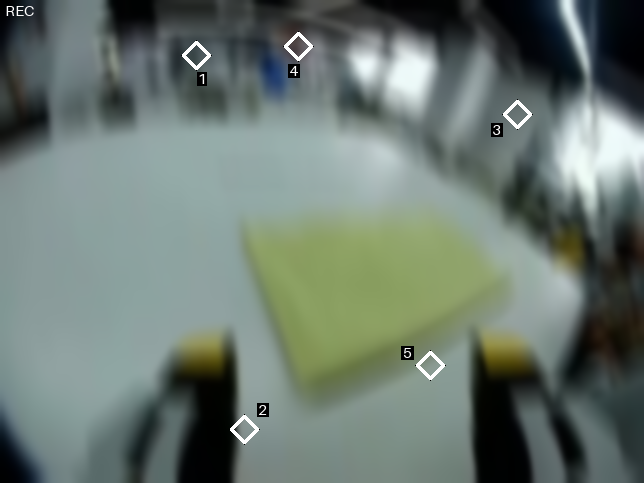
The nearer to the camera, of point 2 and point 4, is point 2.
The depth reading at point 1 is 4.34 meters.
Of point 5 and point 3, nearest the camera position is point 5.
